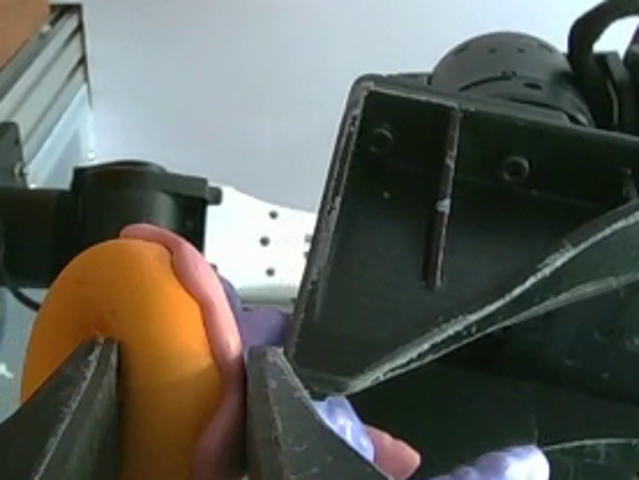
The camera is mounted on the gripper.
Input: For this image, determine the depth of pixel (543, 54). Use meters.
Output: 0.302
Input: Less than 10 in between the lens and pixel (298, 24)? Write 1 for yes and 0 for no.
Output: 0
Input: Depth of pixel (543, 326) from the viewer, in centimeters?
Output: 23.4
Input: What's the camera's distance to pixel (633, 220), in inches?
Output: 7.4
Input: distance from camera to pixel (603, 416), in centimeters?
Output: 23.2
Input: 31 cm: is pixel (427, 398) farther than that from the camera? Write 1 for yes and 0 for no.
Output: 0
